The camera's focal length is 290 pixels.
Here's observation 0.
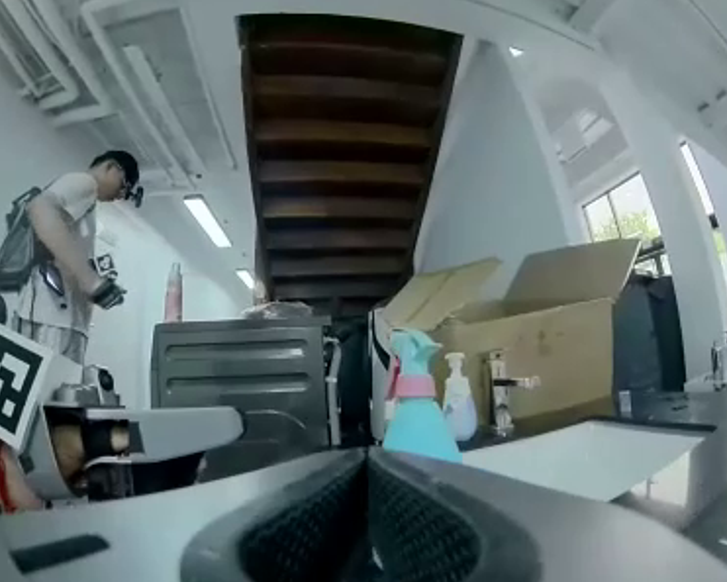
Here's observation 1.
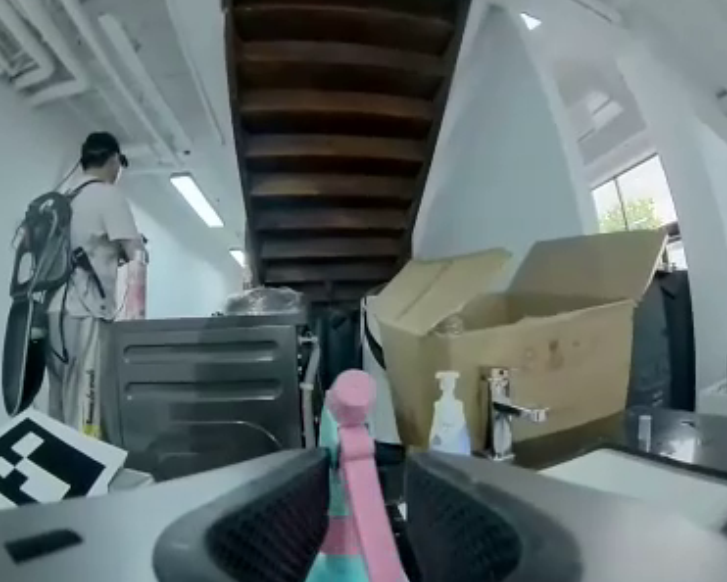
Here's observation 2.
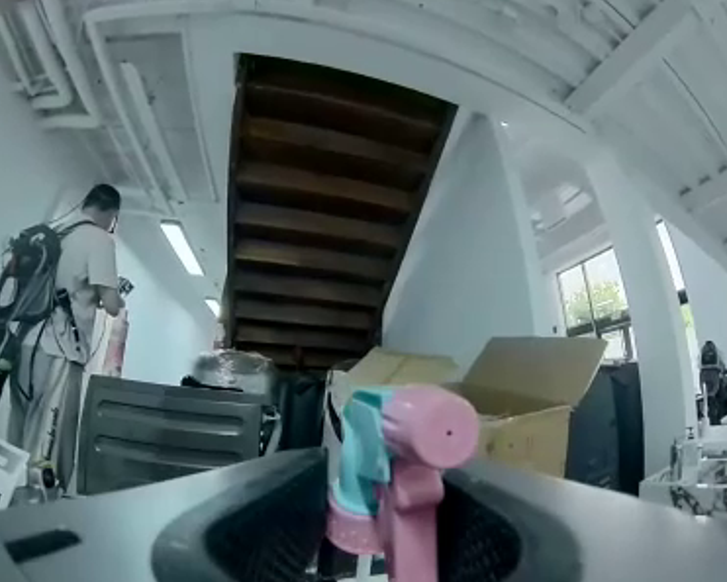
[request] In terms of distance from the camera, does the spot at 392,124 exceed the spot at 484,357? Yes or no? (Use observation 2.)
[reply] yes
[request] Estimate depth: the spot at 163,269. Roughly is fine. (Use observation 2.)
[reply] From the lens, the spot at 163,269 is about 3.3 metres away.
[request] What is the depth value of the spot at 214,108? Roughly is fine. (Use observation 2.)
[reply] The spot at 214,108 is at a depth of 1.5 metres.
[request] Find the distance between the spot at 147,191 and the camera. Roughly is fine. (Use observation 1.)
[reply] The range from the camera to the spot at 147,191 is 2.7 metres.
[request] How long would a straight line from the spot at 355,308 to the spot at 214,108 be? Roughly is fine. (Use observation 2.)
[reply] A string stretched from the spot at 355,308 to the spot at 214,108 would measure 1.7 metres.
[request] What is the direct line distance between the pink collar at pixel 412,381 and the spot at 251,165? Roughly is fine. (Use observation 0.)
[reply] The segment joining the pink collar at pixel 412,381 and the spot at 251,165 has a length of 1.9 metres.
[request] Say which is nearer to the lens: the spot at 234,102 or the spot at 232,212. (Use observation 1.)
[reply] The spot at 234,102 and the spot at 232,212 differ in depth, and the closer of them is the spot at 234,102.
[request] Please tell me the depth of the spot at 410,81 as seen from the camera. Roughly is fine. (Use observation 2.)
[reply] The photo places the spot at 410,81 at a depth of 1.3 metres.
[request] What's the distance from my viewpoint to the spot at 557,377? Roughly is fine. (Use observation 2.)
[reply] The spot at 557,377 is at a depth of 0.8 metres.
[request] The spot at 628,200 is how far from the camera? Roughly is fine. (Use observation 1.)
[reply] The spot at 628,200 appears at a camera distance of 3.3 metres.
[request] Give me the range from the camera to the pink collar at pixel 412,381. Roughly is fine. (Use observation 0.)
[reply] In camera coordinates, the pink collar at pixel 412,381 has a depth of 0.2 metres.
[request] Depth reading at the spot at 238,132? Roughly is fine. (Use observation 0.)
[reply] The camera sees the spot at 238,132 at a depth of 1.9 metres.
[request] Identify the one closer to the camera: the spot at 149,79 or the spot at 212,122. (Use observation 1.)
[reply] For the spot at 149,79 versus the spot at 212,122, closer to the camera is the spot at 149,79.
